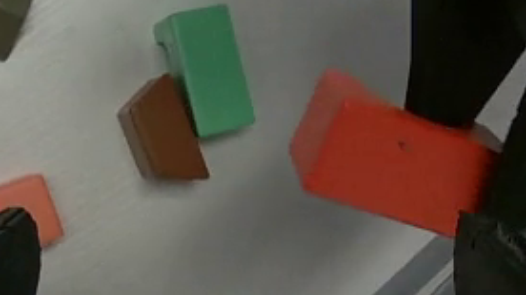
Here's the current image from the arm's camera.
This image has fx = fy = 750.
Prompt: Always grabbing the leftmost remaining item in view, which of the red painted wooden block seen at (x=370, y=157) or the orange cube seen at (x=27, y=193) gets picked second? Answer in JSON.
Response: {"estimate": "the red painted wooden block"}

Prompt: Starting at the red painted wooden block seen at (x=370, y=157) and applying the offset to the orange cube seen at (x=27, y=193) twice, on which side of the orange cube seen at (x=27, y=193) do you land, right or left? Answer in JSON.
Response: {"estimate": "left"}

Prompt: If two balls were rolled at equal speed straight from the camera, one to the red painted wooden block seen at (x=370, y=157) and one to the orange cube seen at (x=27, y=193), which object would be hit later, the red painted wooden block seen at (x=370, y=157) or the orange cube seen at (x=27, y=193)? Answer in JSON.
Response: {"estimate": "the orange cube"}

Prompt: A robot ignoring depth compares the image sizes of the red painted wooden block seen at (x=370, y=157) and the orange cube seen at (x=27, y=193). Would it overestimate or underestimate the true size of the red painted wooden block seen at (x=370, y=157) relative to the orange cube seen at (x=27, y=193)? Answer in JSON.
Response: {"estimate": "overestimate"}

